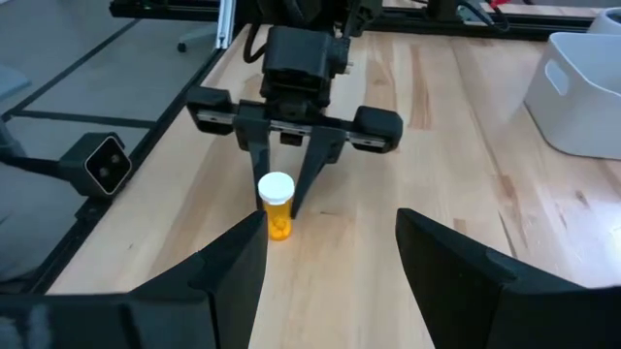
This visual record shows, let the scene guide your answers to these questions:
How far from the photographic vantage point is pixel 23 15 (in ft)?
8.954

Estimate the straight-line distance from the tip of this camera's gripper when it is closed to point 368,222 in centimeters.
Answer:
18.1

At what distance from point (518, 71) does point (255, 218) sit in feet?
1.708

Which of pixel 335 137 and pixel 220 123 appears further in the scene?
pixel 220 123

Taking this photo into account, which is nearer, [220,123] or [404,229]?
[404,229]

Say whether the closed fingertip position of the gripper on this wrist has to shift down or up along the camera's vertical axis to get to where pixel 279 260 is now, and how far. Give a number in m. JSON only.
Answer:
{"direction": "down", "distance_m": 0.053}

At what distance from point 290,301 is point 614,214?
0.994 feet

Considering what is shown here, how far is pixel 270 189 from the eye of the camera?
21.8 cm

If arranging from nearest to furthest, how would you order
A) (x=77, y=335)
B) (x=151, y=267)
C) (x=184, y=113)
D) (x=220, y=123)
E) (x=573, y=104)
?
(x=77, y=335) → (x=151, y=267) → (x=220, y=123) → (x=573, y=104) → (x=184, y=113)

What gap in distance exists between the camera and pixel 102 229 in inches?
10.96

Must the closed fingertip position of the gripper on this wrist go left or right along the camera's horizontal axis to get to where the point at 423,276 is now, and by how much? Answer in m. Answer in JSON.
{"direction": "right", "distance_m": 0.021}

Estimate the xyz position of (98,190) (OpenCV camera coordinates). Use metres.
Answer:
(-0.187, 0.016, 0.280)

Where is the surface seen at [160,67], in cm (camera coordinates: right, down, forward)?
(-98.1, -69.9, 208.7)

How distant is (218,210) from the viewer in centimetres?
29.3

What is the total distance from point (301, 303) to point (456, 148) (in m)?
0.240

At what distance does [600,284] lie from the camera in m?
0.241

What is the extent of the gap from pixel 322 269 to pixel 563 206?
0.235 m

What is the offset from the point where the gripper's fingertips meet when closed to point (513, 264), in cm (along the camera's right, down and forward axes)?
(3.3, 0.1, -4.2)

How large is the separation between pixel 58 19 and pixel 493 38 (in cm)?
342.4

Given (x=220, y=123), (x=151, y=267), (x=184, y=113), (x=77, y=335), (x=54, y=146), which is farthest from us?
(x=54, y=146)

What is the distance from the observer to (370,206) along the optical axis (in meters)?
0.295

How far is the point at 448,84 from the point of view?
0.443m

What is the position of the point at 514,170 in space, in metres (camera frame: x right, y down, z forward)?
(0.215, -0.003, 0.327)

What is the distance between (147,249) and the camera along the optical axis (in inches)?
10.41

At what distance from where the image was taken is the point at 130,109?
1751 millimetres

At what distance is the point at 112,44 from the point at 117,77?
552 millimetres

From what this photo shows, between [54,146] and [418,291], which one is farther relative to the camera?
[54,146]
